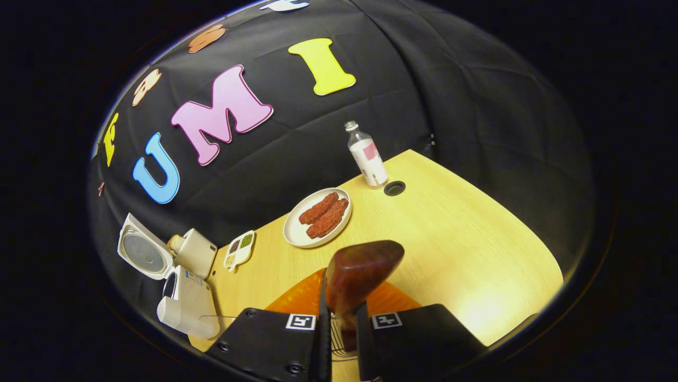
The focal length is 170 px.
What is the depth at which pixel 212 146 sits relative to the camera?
45.6cm

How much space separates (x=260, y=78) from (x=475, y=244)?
0.750 meters

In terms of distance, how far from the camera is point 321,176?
62.2cm

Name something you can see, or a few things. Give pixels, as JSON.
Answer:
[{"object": "wire chopstick holder", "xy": [335, 330]}]

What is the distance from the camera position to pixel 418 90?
1.765 feet

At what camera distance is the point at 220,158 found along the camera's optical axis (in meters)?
0.488

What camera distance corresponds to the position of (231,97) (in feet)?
1.293

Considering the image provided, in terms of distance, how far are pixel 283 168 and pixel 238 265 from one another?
1.332ft

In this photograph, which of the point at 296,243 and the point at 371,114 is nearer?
the point at 296,243

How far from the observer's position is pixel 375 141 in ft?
1.994

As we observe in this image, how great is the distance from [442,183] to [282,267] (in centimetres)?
41.8

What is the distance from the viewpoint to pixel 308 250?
0.356 m

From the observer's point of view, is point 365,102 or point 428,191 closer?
point 428,191

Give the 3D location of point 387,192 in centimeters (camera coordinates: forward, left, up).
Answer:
(38.7, -11.1, 0.9)

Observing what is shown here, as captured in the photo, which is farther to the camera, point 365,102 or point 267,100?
point 365,102

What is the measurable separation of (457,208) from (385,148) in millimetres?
452

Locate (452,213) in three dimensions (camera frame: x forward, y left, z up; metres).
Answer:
(0.251, -0.198, -0.036)

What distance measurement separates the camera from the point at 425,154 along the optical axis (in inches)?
27.38
